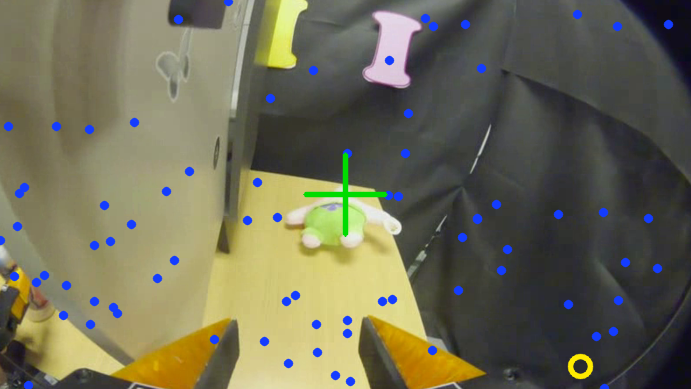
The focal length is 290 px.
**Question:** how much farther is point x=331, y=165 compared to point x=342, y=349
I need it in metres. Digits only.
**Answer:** 0.539

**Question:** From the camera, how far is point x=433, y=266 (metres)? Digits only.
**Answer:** 1.165

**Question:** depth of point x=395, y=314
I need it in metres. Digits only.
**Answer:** 0.505

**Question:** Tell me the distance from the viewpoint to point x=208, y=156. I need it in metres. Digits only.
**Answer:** 0.257

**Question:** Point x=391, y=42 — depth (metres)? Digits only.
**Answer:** 0.742

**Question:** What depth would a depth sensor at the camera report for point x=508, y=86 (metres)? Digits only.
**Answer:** 0.791

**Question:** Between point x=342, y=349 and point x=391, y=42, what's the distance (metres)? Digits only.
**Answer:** 0.903

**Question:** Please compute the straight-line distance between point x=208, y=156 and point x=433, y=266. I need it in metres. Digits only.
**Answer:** 1.125

